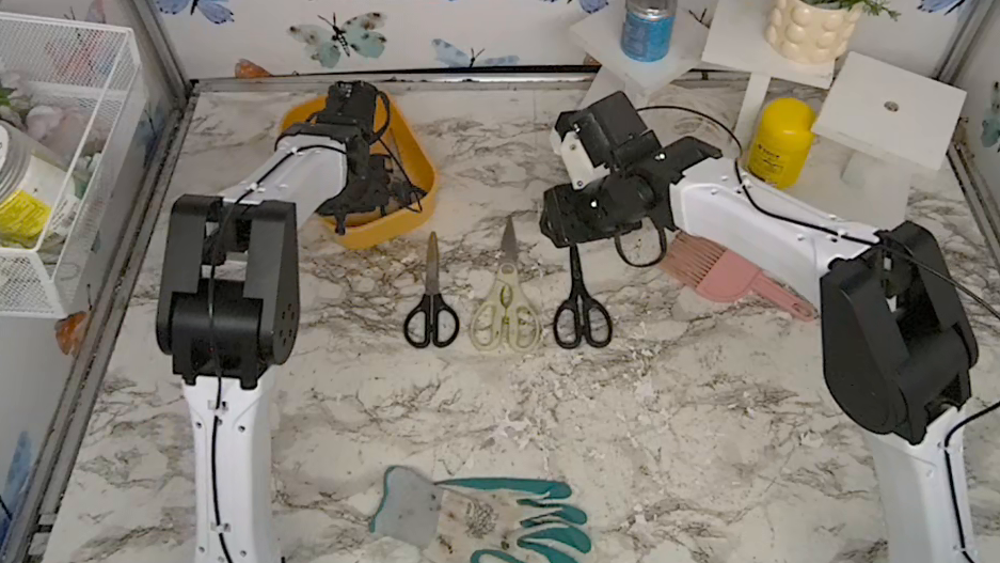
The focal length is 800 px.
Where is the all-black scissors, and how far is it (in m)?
(577, 319), 0.983 m
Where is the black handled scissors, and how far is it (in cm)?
(434, 318), 98.3 cm
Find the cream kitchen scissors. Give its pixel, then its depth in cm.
(507, 313), 98.3 cm
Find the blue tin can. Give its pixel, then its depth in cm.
(650, 14), 98.4 cm
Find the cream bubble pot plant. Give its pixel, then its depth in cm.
(811, 22), 89.1 cm
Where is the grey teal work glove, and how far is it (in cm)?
(462, 522), 82.1 cm
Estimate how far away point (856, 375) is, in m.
0.561
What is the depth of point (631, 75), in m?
1.035
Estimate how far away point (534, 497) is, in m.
0.842
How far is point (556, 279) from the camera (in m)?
1.022
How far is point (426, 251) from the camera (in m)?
1.050
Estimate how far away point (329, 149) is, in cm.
77.8
